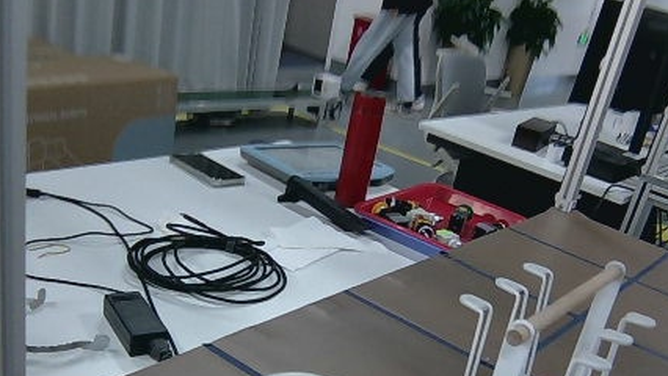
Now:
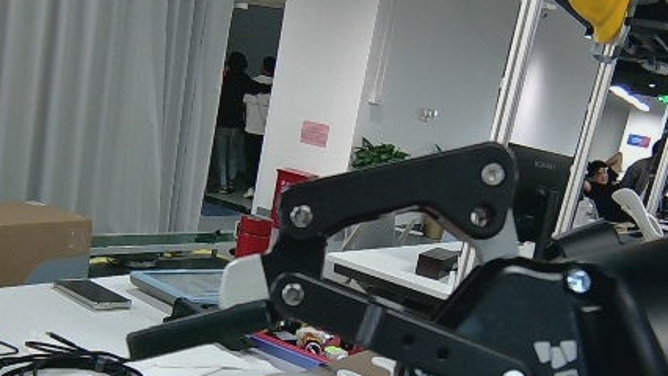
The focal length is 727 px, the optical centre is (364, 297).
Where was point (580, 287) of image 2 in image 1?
out of view
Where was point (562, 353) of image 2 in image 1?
out of view
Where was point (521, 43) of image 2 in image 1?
out of view
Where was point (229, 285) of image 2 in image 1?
moved
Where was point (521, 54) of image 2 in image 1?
out of view
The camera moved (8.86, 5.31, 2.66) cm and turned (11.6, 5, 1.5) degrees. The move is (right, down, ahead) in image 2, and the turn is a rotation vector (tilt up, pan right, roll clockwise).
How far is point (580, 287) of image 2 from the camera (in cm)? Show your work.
In image 1: out of view, so can't triangulate
Depth by eye: about 18.3 cm
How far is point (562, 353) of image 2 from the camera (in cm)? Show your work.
In image 1: out of view, so can't triangulate
Depth by eye: about 18.3 cm
